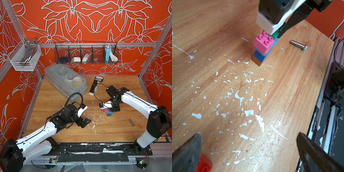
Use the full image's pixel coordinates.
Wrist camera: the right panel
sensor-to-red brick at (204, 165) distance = 15.5 centimetres.
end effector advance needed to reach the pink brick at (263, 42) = 16.1 centimetres.
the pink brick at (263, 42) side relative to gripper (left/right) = Right.
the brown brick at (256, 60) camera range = 28.5 centimetres.
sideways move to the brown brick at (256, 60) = Right: 2.5 centimetres.
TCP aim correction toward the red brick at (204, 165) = Left: 7.0 centimetres; down: 9.2 centimetres.
